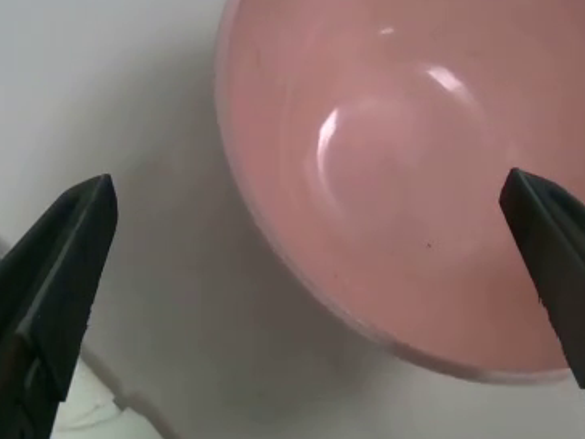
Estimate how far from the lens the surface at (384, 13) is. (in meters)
0.199 m

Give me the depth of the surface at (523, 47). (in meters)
0.200 m

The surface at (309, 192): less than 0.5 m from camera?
Yep

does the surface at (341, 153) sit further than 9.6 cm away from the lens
Yep

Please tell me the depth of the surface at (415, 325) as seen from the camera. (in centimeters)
15.1 cm

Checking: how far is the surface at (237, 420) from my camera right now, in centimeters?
17.9 cm

